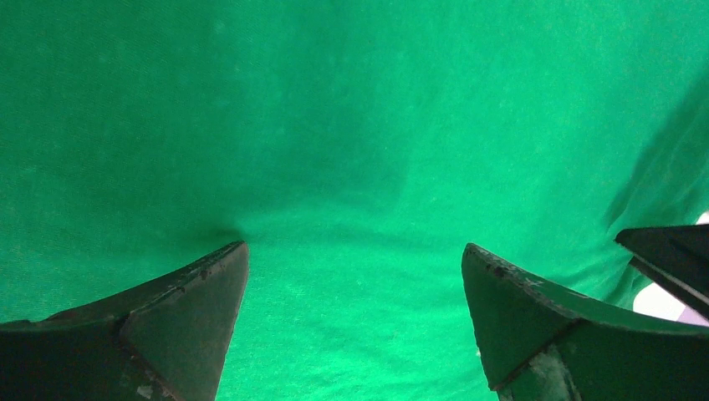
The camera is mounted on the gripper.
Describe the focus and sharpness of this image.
The image is soft and somewhat blurry, with little fine detail visible.
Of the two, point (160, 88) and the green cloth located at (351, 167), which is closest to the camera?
Out of point (160, 88) and the green cloth located at (351, 167), closest to the camera is point (160, 88).
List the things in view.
Green cloth, two dark gripper fingers, a dark pointed object, something pale white and pinkish
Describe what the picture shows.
A close-up view of a green cloth fills most of the frame, with two dark gripper fingers at the bottom and a dark pointed object beside something pale at the right edge.
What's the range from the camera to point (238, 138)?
The z-distance from the camera to point (238, 138) is 0.132 metres.
